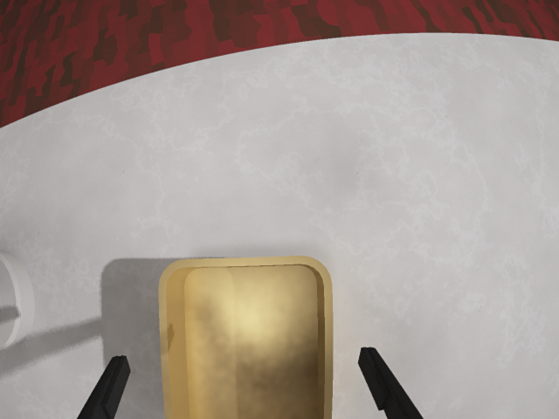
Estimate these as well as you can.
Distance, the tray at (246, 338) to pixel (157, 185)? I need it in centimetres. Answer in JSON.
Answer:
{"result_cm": 12.4}
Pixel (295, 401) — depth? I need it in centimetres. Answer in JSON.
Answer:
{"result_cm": 19.3}
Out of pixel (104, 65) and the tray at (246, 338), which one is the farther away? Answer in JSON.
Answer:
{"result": "pixel (104, 65)"}
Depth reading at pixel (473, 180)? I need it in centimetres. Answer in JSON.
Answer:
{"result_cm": 22.3}
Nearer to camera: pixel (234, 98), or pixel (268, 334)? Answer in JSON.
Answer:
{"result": "pixel (268, 334)"}
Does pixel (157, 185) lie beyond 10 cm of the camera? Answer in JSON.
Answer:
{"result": true}
